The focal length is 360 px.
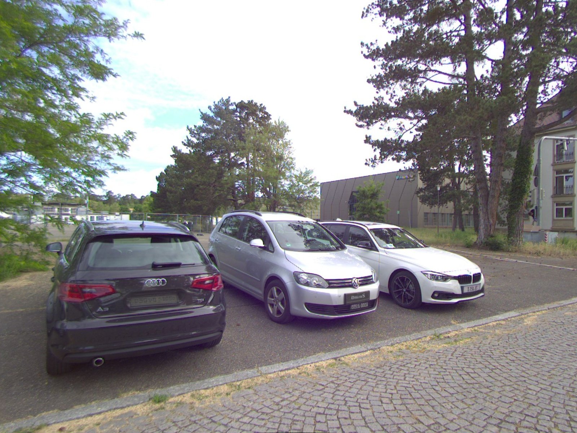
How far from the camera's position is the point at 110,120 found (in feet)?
27.8

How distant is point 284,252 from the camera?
5.32 meters

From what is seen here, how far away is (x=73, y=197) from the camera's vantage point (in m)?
10.4

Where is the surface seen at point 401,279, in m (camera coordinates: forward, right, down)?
(6.55, 2.10, 1.13)

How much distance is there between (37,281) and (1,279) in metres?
0.67

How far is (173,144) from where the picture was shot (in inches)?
1849

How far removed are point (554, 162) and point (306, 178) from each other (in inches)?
1129

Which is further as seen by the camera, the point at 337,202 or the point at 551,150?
the point at 337,202

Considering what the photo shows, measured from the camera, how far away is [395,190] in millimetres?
60677

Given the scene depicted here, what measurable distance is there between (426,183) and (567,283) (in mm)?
41783

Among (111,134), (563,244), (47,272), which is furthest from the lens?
(563,244)

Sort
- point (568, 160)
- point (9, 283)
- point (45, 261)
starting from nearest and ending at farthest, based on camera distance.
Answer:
point (9, 283) → point (45, 261) → point (568, 160)

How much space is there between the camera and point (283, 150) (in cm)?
4308

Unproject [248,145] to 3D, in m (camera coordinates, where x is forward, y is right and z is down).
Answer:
(48.66, -5.49, -9.27)

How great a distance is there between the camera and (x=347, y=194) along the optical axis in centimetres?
7197

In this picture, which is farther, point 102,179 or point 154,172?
point 154,172

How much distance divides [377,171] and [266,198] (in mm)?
28388

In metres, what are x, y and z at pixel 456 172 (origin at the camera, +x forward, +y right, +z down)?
(39.76, 18.94, -4.82)

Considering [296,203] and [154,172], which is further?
[154,172]

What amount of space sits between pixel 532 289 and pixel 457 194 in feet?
142

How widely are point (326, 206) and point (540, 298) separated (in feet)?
232

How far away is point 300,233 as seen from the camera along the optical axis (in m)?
7.28

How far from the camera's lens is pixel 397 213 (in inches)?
2016
